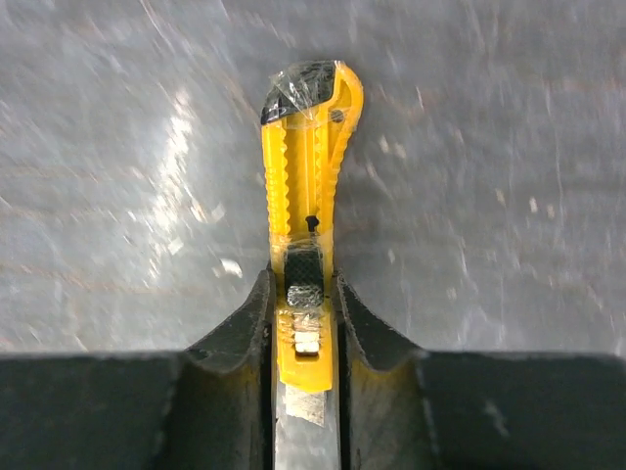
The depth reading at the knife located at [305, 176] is 127 mm.
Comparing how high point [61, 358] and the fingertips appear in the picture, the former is lower.
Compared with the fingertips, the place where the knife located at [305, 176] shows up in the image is higher.
